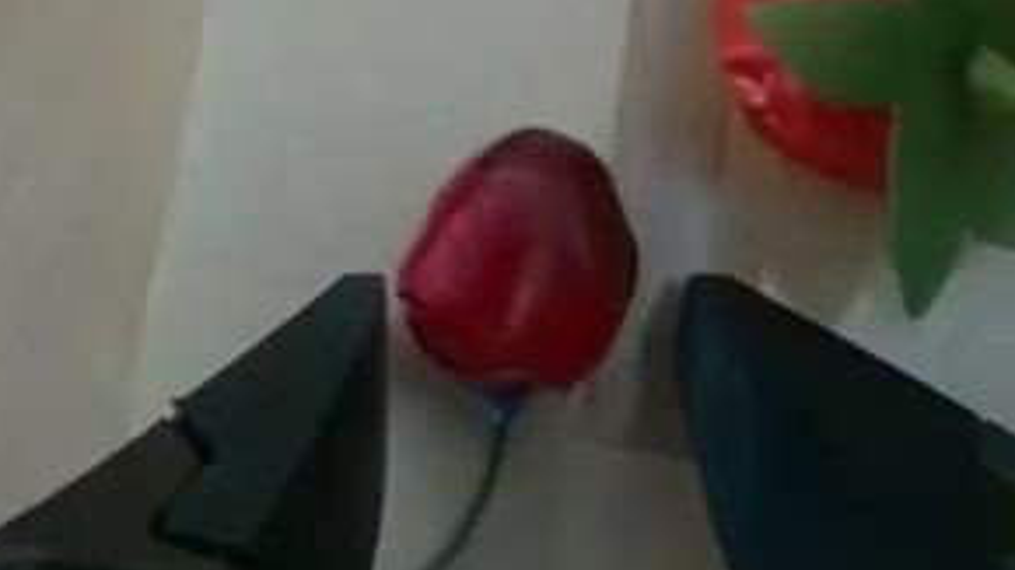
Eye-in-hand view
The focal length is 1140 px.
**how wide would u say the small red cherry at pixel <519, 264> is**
2 centimeters

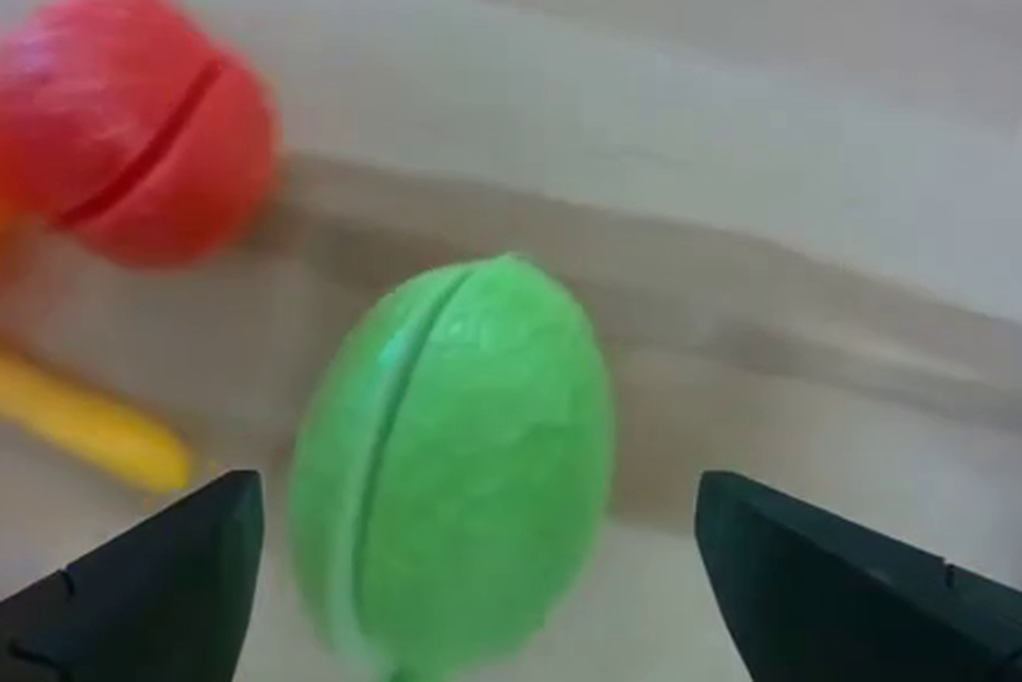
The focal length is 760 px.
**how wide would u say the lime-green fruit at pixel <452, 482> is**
5 centimeters

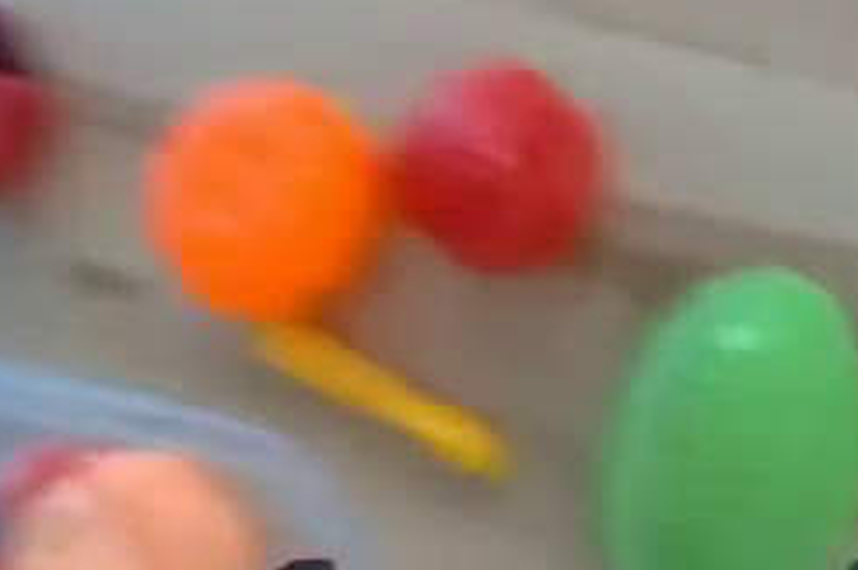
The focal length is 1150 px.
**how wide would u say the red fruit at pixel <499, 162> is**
4 centimeters

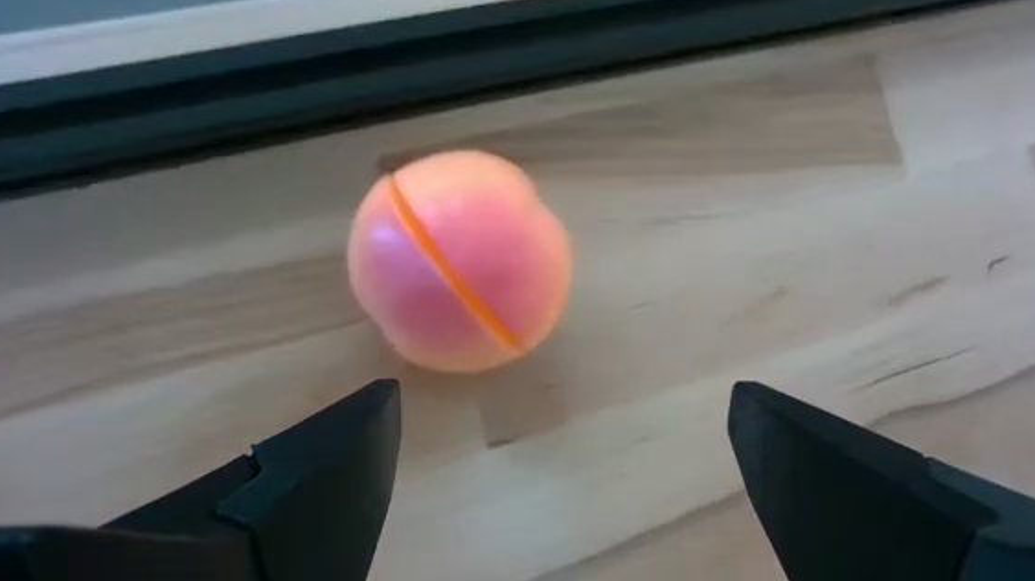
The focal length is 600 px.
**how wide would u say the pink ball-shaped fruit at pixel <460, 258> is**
5 centimeters

